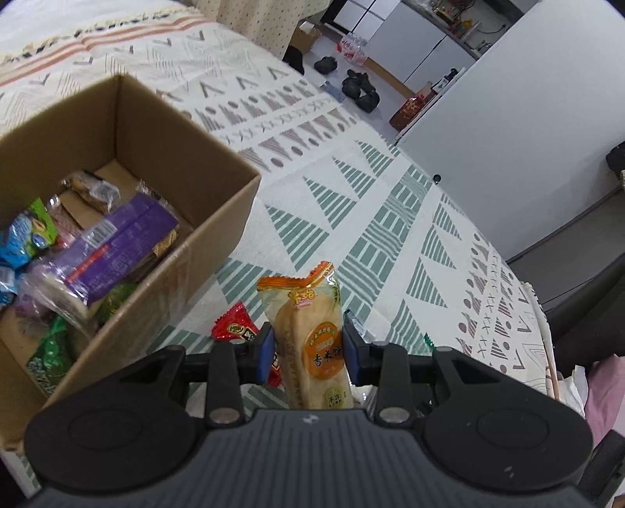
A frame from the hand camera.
If you measured straight from the surface at [273, 309] to the surface at [119, 262] with a ruler, what would you get? Measure in cm.
About 9.7cm, straight-line.

What depth would a depth sensor at the camera report for the box at [188, 164]? Measure in cm.
The box at [188, 164] sits about 18.0cm away.

Guess how far the surface at [229, 126] is from the lens. Measure in cm.
Somewhere near 33.3cm.

Figure out whether the surface at [241, 302] or the rice cracker at [313, 344] is nearer the camera.
I'd say the rice cracker at [313, 344].

What is the depth value of the surface at [97, 129]? Measure in cm.
It's about 16.9cm away.

